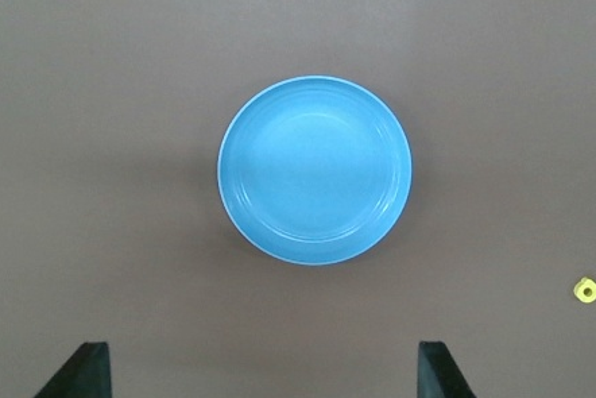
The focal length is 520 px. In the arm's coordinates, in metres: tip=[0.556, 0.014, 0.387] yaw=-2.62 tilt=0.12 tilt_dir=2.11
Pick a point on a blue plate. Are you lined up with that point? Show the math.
Blue plate: at (313, 153)
Going straight down, the gripper lands at: (286, 138)
Offset right in the image: about 0.027 m
Offset up in the image: about -0.017 m
Image right, in the arm's axes = (cos(yaw), sin(yaw)) = (cos(-2.62), sin(-2.62)) = (-0.867, -0.498)
Image up, in the arm's axes = (-sin(yaw), cos(yaw)) = (0.498, -0.867)
Move = offset right * image right + offset up * image up = 0.027 * (-0.867, -0.498) + (-0.017) * (0.498, -0.867) = (-0.032, 0.001) m
Goal = tip + move = (0.556, 0.014) + (-0.032, 0.001) = (0.524, 0.015) m
Distance to move = sqrt((-0.032)^2 + 0.001^2) = 0.032 m
Lined up (within 0.02 m)? 0.032 >= 0.02, so no
